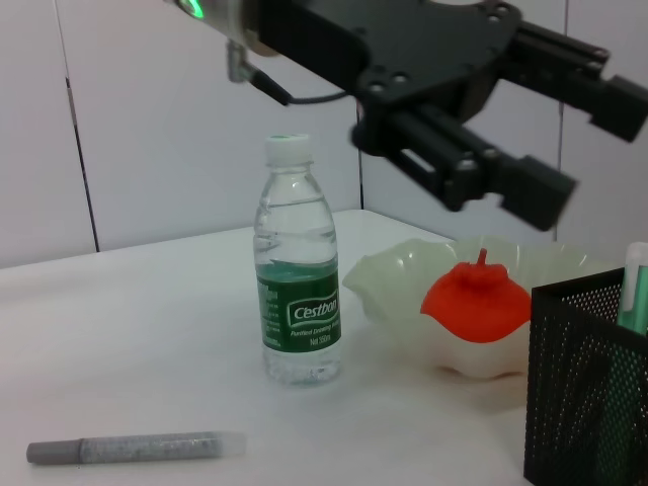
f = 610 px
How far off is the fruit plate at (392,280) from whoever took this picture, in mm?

547mm.

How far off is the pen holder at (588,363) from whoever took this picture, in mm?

280mm.

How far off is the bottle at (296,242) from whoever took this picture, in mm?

415mm.

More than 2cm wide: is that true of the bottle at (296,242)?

Yes.

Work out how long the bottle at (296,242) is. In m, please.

0.177m.

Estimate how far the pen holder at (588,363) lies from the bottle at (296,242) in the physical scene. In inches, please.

8.0in.

